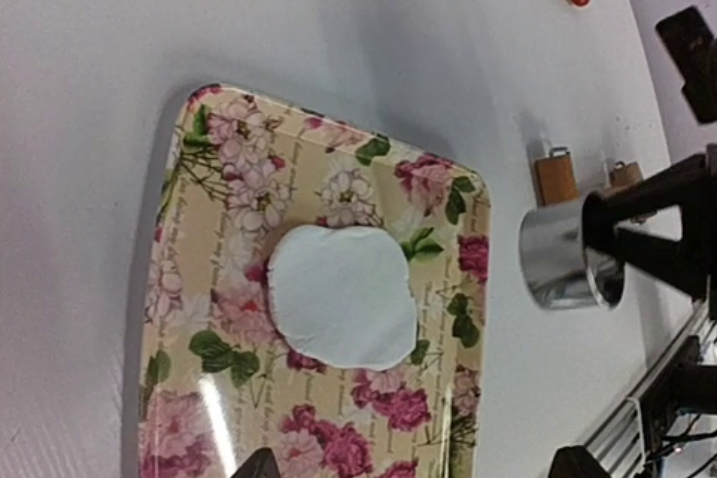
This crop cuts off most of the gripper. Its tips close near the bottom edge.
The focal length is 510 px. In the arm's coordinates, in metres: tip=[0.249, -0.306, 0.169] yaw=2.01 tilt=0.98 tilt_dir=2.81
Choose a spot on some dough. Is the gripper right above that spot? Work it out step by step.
Dough: at (342, 303)
Going straight down, the gripper lands at: (173, 377)
Error right in the image ~ 0.088 m
Error up in the image ~ 0.038 m
Image right, in the arm's axes = (cos(yaw), sin(yaw)) = (cos(2.01), sin(2.01)) = (-0.425, 0.905)
Image up, in the arm's axes = (-sin(yaw), cos(yaw)) = (-0.905, -0.425)
Move = error right * image right + error up * image up = 0.088 * (-0.425, 0.905) + 0.038 * (-0.905, -0.425) = (-0.072, 0.063) m
New position = tip + move = (0.249, -0.306) + (-0.072, 0.063) = (0.177, -0.243) m
Distance to move = sqrt((-0.072)**2 + 0.063**2) = 0.096 m
Lined up (within 0.02 m)? 0.096 >= 0.02, so no
